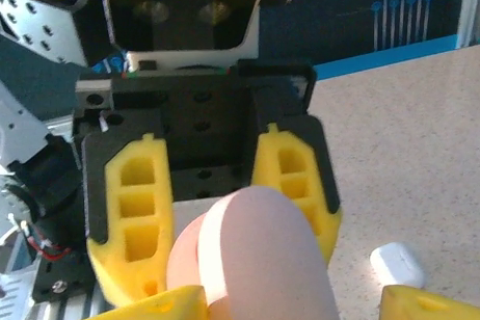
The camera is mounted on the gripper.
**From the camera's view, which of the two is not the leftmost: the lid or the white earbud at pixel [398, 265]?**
the white earbud

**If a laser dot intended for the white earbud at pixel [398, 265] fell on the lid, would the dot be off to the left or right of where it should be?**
left

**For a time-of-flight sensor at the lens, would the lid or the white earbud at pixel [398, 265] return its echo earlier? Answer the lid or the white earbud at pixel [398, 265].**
the lid

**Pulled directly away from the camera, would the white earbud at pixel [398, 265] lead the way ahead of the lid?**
yes

